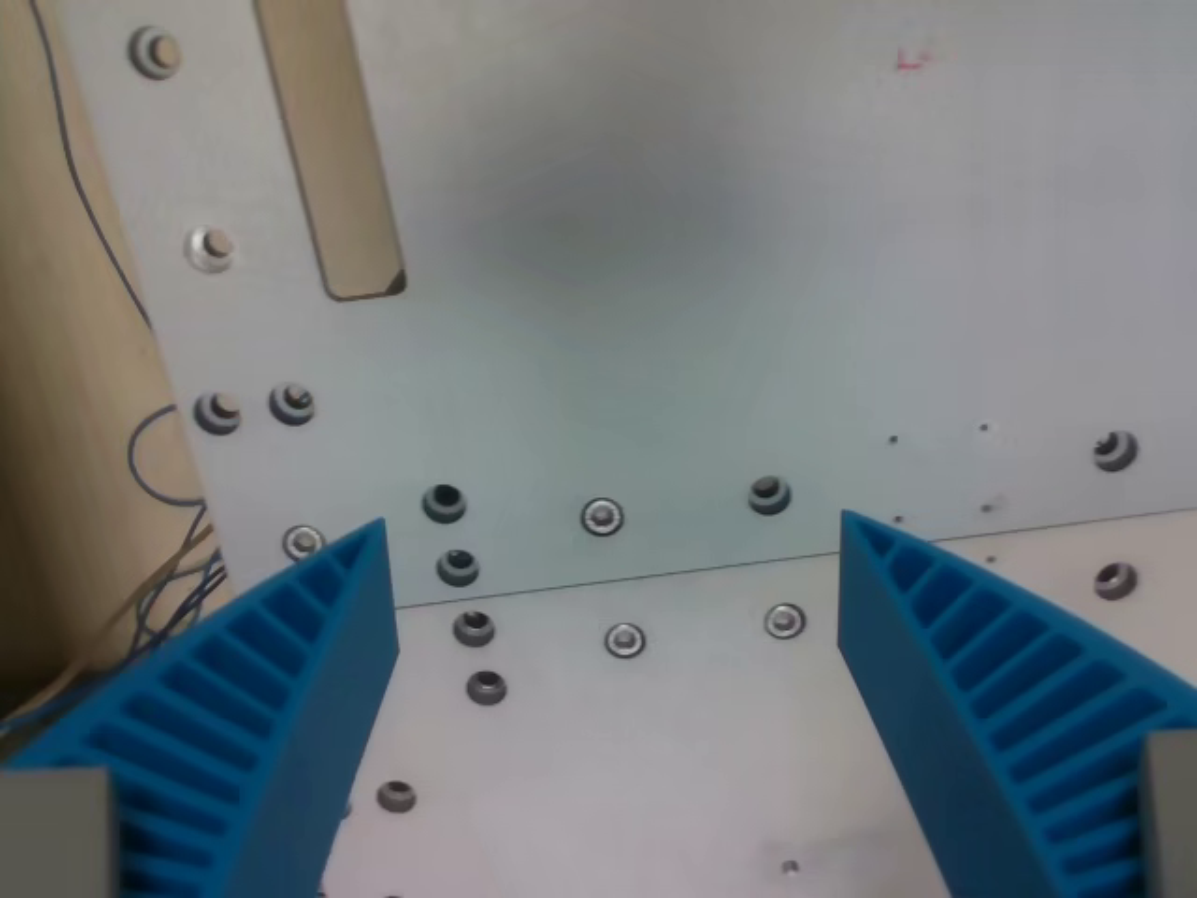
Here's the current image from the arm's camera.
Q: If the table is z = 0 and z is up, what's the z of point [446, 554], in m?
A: Roughly 0.000 m.
